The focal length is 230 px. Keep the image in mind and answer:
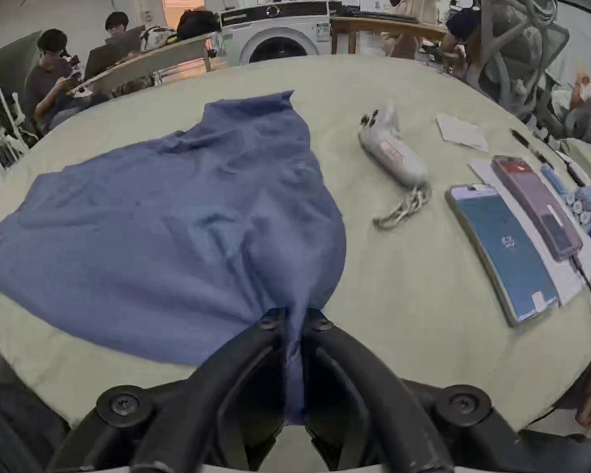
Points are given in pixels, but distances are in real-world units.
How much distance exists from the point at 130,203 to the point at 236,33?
1249mm

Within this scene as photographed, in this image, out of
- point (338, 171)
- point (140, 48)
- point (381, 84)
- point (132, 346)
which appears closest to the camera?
point (132, 346)

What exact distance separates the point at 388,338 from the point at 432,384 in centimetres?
4.6

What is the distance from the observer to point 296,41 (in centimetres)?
95.4

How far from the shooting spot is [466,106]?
37.0cm

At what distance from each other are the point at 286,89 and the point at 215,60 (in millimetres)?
1024

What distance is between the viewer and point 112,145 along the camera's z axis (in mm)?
368

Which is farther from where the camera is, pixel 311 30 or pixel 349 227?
pixel 311 30

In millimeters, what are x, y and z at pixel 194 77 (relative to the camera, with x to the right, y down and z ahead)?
(-422, -648, 750)

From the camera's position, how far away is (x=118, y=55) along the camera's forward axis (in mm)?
848

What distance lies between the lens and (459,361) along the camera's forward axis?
11.9cm

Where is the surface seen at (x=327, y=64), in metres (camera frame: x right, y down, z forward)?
(0.114, -0.578, 0.637)

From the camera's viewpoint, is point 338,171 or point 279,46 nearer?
point 338,171

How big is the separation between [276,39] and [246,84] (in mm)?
781

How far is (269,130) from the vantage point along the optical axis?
0.296 metres

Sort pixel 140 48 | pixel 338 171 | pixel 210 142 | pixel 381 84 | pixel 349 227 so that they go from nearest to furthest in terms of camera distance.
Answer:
pixel 349 227 < pixel 338 171 < pixel 210 142 < pixel 381 84 < pixel 140 48

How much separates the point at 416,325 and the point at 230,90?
0.606m

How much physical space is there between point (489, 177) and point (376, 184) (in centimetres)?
16.0

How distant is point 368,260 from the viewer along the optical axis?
0.176 meters

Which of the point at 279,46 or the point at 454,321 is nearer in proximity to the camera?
the point at 454,321

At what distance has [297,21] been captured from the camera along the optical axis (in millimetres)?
851

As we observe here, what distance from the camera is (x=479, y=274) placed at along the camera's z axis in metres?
0.154

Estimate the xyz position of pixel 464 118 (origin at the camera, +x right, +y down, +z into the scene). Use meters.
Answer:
(0.325, -0.212, 0.324)
